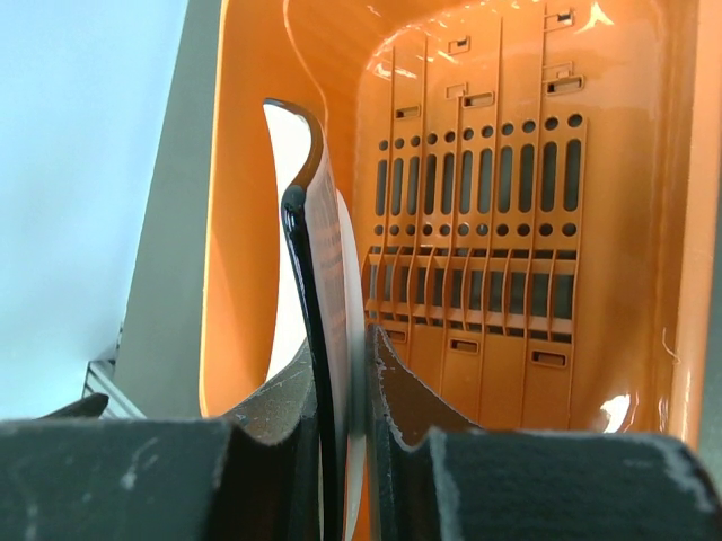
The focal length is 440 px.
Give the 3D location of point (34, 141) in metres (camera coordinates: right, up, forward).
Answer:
(-0.443, 0.180, 0.593)

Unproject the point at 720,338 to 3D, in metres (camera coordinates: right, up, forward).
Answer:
(0.224, -0.040, 0.273)

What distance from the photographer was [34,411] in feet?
2.340

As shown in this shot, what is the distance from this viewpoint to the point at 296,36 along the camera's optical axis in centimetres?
33.0

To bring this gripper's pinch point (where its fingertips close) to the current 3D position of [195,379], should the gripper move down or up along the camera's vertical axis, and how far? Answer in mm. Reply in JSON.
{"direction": "down", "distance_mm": 119}

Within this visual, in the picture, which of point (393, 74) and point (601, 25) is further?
point (393, 74)

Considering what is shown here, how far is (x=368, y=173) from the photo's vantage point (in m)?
0.399

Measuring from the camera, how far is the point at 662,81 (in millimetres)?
271

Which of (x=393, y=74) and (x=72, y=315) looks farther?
(x=72, y=315)

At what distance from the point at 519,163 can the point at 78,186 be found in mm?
630

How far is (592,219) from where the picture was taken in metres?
0.294

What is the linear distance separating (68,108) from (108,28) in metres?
0.127

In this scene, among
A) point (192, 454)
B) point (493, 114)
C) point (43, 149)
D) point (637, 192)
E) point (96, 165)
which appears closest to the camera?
point (192, 454)

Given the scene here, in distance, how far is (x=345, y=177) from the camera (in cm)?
40.1

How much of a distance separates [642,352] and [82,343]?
2.607ft

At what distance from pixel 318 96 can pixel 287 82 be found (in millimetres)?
38

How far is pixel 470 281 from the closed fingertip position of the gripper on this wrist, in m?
0.215

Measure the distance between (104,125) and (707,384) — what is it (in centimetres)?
76.6

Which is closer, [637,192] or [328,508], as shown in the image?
[328,508]

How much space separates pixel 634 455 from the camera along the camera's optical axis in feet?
0.106

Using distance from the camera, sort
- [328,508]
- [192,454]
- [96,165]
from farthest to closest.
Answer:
[96,165], [328,508], [192,454]

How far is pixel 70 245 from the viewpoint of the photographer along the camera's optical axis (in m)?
0.670

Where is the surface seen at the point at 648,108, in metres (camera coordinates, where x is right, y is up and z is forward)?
(0.182, 0.105, 0.277)

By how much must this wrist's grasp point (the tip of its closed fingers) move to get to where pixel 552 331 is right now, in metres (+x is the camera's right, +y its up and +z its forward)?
(0.138, -0.020, 0.160)

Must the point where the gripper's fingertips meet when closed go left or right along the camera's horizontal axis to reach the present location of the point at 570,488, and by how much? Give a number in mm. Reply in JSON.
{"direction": "right", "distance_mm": 19}

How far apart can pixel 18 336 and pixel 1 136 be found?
0.957ft

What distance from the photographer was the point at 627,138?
283mm
